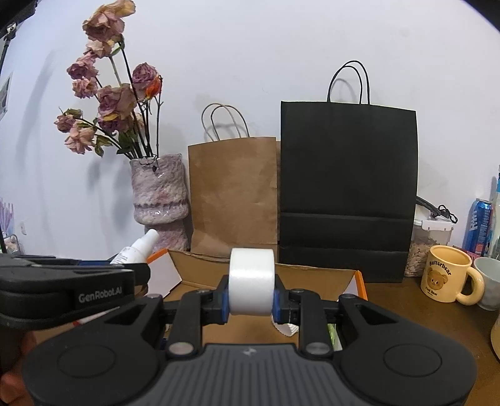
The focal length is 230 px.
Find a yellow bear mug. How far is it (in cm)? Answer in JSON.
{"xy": [448, 267], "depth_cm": 27.8}
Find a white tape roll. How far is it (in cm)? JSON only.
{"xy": [250, 288], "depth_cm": 11.5}
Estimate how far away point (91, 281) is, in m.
0.084
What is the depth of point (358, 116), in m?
0.332
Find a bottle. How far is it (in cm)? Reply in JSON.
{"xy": [137, 253], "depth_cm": 18.8}
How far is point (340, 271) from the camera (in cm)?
31.2
